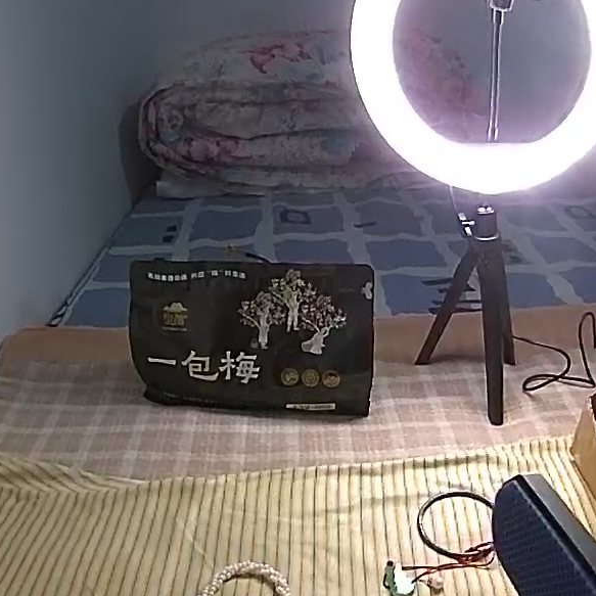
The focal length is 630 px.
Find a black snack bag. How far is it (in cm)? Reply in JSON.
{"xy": [251, 337], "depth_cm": 59.7}
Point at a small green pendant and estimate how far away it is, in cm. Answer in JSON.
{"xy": [395, 581], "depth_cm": 40.7}
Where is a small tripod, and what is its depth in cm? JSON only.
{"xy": [494, 313], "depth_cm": 56.8}
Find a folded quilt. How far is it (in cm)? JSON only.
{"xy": [255, 118], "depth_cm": 126.6}
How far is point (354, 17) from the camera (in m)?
0.465
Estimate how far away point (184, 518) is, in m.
0.485
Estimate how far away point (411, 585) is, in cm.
40.2
